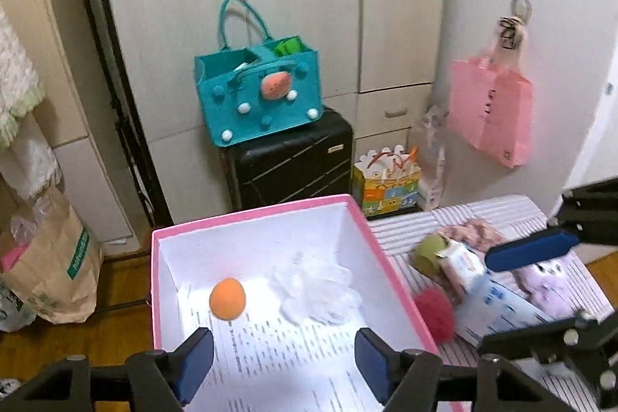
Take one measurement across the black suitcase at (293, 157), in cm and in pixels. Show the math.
True size ≈ 34.8 cm
Endpoints: (224, 168), (352, 148)
Size in the image = √((352 − 224)² + (168 − 148)²) = 130 px
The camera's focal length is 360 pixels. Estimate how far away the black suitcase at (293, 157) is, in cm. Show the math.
Depth = focal length × true size / size in the image = 360 × 34.8 / 130 = 96.4 cm
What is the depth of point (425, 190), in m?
1.297
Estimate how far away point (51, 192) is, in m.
0.886
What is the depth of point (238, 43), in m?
0.812
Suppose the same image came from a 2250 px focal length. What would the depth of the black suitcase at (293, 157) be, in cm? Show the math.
Depth = focal length × true size / size in the image = 2250 × 34.8 / 130 = 602.3 cm
